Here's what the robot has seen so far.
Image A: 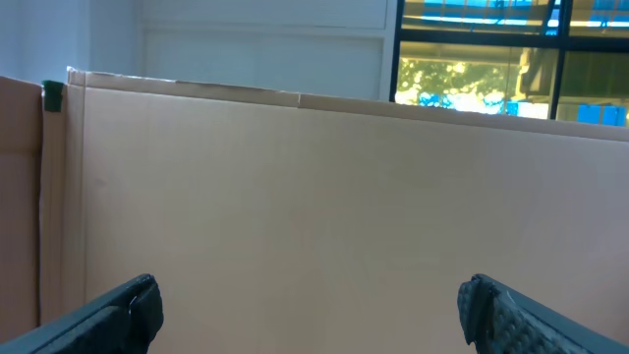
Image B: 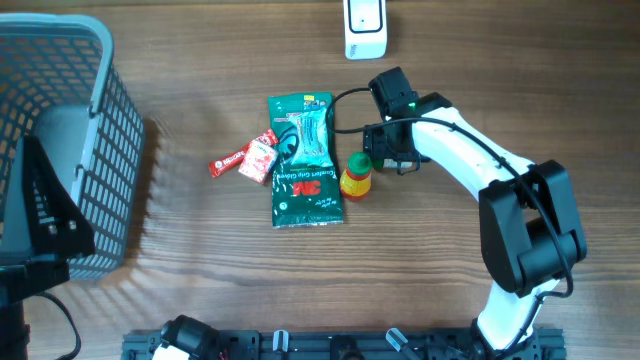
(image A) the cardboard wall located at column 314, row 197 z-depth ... 0.71 m.
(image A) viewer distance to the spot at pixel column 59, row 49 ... 2.52 m.
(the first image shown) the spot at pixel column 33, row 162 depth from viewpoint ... 0.63 m.
